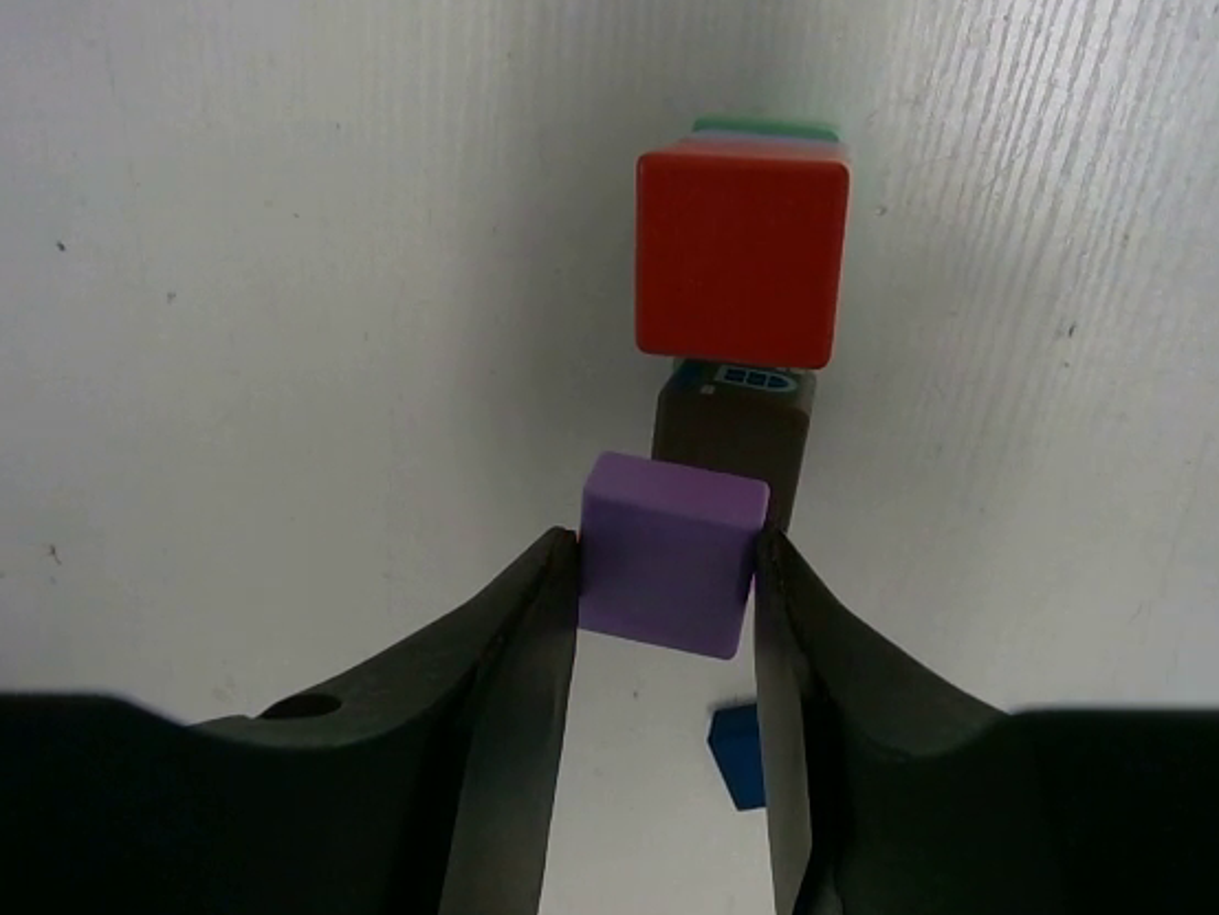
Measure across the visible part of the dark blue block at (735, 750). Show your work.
Actual size ≈ 3.1 cm
Edges: (730, 706), (742, 809)
Apparent size = √((742 − 730)² + (809 − 706)²) = 104 px
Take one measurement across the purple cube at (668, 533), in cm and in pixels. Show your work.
Actual size ≈ 3.1 cm
Edges: (647, 640), (681, 468)
Apparent size = √((681 − 647)² + (640 − 468)²) = 175 px
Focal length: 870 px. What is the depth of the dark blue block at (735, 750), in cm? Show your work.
Depth = focal length × actual size ÷ apparent size = 870 × 3.1 ÷ 104 = 25.9 cm
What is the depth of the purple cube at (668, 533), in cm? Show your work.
Depth = focal length × actual size ÷ apparent size = 870 × 3.1 ÷ 175 = 15.4 cm
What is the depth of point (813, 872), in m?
0.07
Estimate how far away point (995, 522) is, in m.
0.23
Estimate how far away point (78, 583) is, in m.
0.29
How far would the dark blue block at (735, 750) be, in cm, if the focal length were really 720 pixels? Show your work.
Depth = focal length × actual size ÷ apparent size = 720 × 3.1 ÷ 104 = 21.5 cm
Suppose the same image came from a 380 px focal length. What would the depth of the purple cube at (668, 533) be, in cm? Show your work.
Depth = focal length × actual size ÷ apparent size = 380 × 3.1 ÷ 175 = 6.7 cm
